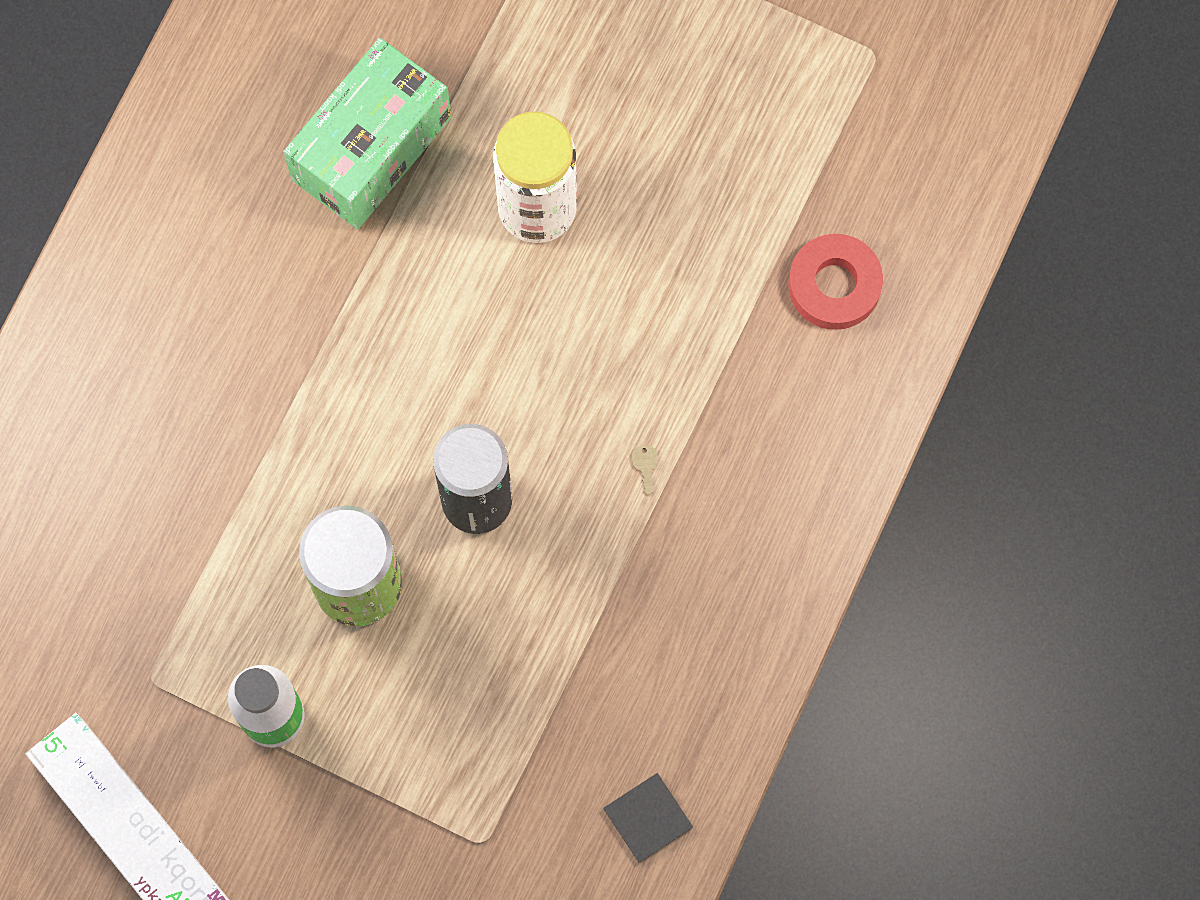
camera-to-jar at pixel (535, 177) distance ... 225 cm
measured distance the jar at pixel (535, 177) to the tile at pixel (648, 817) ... 47 cm
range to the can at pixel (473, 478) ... 220 cm
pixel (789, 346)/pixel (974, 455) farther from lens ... Pixel (974, 455)
